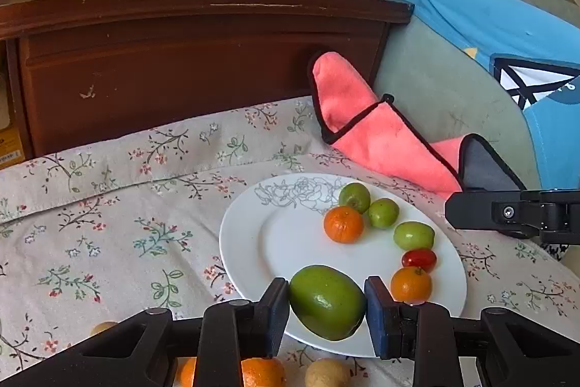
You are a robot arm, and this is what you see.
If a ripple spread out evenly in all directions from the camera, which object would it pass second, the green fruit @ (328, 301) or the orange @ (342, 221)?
The orange.
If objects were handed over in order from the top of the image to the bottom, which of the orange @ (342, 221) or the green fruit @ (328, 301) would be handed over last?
The green fruit.
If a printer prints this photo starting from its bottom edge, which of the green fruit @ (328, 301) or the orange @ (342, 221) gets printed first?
The green fruit.
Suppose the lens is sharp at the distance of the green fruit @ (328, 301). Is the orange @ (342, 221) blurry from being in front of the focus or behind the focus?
Behind the focus.
